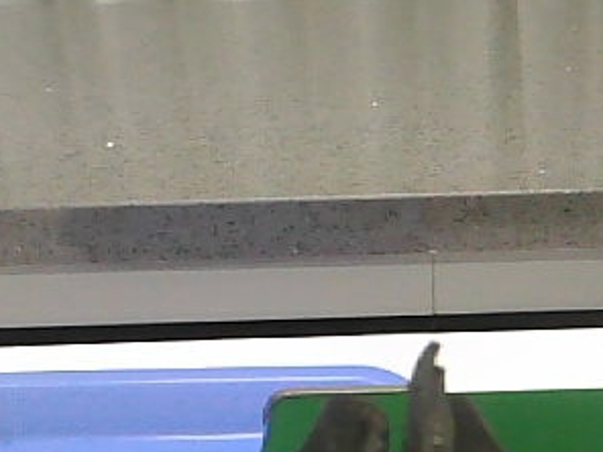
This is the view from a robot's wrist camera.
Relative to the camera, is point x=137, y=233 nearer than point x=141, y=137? Yep.
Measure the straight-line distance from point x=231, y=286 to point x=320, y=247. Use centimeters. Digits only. 6.4
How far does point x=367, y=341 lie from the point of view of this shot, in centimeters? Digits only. 62.6
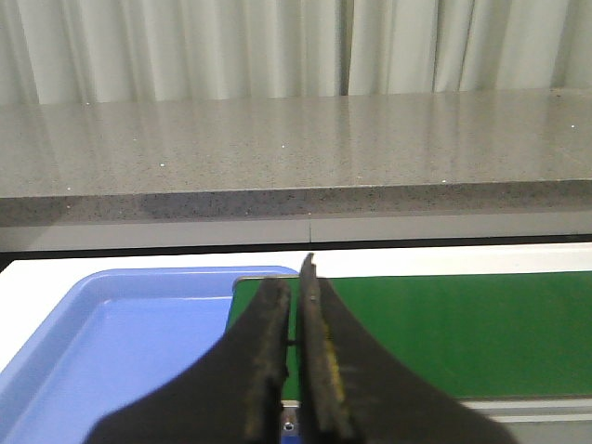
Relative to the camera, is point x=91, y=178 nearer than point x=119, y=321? Nope.
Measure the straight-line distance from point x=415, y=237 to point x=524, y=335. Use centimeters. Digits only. 27.5
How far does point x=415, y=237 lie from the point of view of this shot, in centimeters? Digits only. 63.0
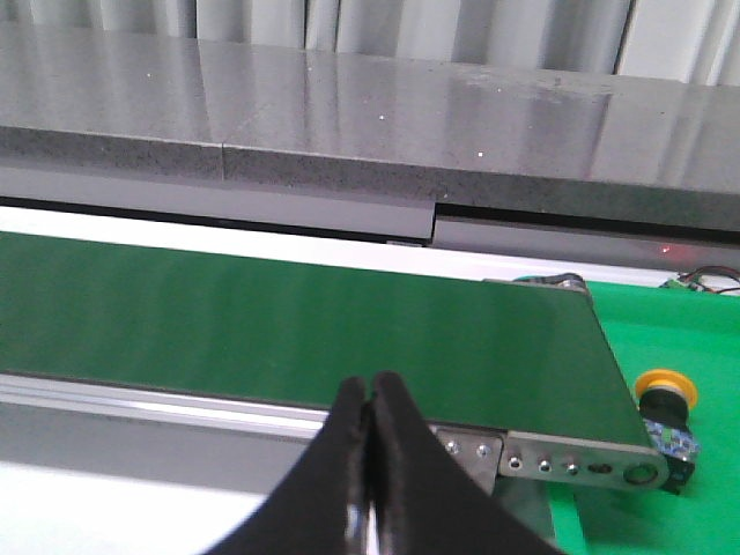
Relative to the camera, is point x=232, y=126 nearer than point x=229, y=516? Nope.
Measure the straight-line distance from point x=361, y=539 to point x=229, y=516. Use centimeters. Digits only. 29.1
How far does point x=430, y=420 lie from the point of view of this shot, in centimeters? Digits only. 29.6
